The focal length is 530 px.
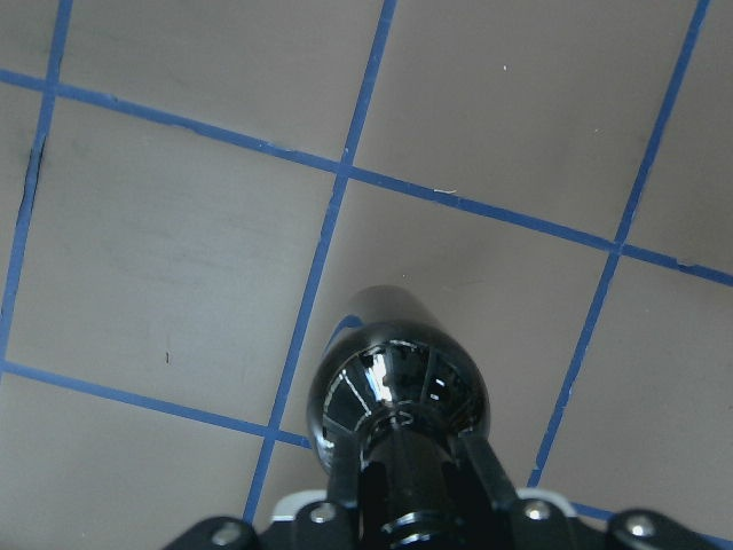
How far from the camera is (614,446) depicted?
48.1 centimetres

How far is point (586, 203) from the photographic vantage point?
0.446 m

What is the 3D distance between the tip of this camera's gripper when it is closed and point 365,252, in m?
0.297

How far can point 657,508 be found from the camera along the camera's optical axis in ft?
1.614

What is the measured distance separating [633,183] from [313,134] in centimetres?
27.1

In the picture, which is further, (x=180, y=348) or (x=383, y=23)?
(x=180, y=348)

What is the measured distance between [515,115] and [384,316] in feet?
0.919

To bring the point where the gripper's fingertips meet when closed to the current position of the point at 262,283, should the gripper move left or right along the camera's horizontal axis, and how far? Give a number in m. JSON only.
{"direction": "left", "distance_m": 0.104}

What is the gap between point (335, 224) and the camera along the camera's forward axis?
1.453 ft

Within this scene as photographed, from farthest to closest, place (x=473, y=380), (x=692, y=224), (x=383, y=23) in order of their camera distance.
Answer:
(x=692, y=224) > (x=383, y=23) > (x=473, y=380)

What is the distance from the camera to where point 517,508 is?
11.4cm

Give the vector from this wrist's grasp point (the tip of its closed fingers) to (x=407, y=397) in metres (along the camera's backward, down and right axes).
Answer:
(-0.028, -0.015, 0.001)

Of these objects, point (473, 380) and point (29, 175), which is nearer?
point (473, 380)

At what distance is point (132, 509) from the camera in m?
0.477

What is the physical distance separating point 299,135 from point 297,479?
0.301 m

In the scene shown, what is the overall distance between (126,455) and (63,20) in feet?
1.197

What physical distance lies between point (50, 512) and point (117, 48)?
40.8 centimetres

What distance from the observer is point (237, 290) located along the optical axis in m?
0.449

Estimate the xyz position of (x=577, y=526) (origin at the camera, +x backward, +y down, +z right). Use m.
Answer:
(-0.114, 0.054, 0.044)

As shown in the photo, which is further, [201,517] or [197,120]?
[201,517]

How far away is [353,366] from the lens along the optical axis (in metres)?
0.198

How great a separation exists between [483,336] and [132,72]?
1.184ft

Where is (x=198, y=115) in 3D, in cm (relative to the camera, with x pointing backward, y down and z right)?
(-42.6, -12.8, -13.9)

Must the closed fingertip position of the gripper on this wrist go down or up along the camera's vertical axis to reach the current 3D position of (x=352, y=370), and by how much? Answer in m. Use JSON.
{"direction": "up", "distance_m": 0.022}

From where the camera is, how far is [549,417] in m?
0.475

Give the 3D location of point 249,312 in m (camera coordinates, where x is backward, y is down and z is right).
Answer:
(-0.452, 0.033, -0.105)

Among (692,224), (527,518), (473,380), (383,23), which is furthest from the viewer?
(692,224)
